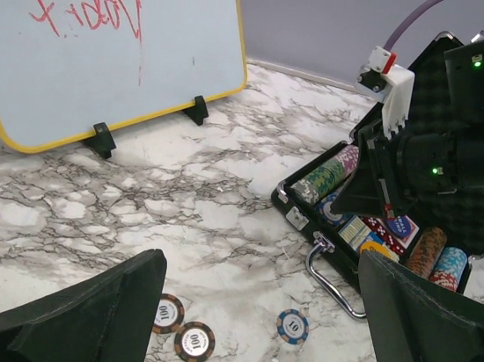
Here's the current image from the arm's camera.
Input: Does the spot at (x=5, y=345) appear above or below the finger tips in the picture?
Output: below
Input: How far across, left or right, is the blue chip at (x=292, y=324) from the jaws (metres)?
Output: 0.025 to the right
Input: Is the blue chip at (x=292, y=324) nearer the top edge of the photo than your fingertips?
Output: no
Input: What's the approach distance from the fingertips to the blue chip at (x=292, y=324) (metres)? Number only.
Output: 0.076
